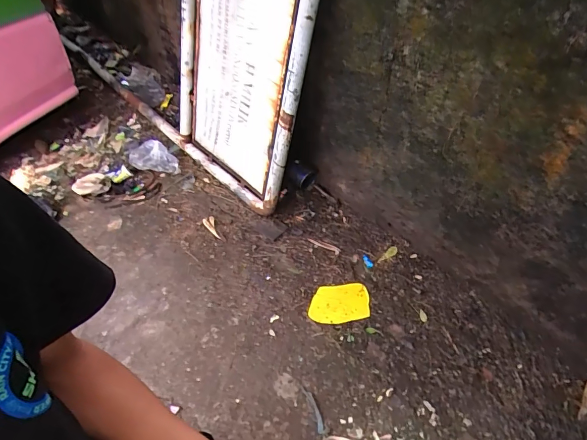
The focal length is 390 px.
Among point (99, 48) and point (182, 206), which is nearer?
point (182, 206)

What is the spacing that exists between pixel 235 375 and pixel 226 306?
0.812 ft

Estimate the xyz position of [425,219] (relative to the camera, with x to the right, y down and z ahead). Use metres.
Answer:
(0.472, -0.001, 1.397)

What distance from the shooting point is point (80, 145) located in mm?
1939

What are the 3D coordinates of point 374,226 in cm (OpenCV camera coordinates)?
(32.6, 2.6, 157.9)

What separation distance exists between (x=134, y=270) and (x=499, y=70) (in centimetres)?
136.8

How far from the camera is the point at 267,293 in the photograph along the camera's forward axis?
4.679ft

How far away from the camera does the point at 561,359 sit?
4.083 ft

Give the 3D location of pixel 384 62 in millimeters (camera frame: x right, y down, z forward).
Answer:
(268, -463, 1147)

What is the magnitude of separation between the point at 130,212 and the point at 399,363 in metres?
1.214

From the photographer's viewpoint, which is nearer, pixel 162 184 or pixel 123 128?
pixel 162 184

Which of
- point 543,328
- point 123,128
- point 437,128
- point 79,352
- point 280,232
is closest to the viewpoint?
point 79,352

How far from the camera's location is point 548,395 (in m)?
1.199

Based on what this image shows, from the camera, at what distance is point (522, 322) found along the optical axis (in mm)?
1301

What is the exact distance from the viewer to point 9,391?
24.5 centimetres

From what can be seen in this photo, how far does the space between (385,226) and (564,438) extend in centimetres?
84.1

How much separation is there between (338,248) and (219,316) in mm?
521

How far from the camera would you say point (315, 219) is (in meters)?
1.616

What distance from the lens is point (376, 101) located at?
124.8cm

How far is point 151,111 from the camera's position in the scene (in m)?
1.995

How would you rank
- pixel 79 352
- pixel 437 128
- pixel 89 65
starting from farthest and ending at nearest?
pixel 89 65
pixel 437 128
pixel 79 352

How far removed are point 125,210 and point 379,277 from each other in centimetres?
109.0

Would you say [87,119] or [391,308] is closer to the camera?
[391,308]
